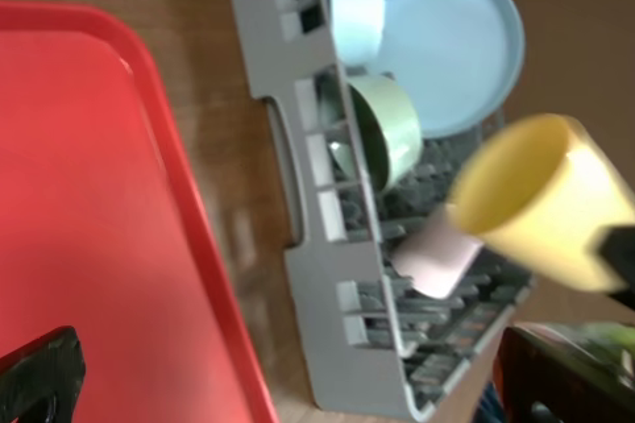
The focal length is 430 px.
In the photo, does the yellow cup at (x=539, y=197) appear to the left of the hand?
No.
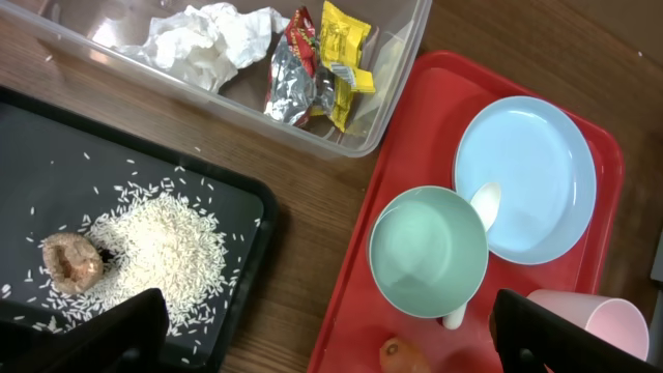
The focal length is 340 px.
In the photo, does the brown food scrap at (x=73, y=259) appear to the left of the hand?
Yes.
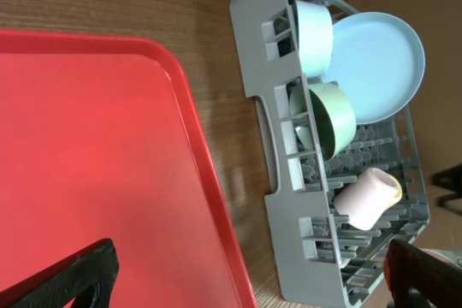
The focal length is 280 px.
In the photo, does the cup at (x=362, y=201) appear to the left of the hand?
No.
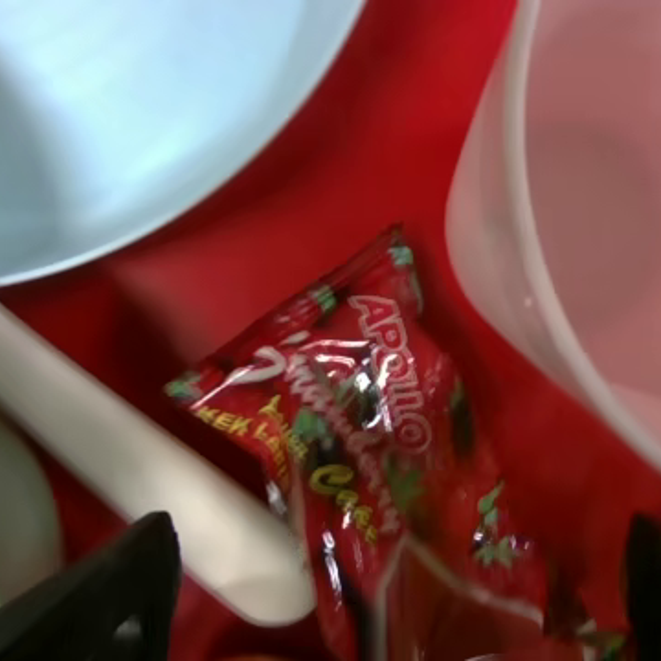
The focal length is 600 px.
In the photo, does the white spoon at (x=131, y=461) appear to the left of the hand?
Yes.
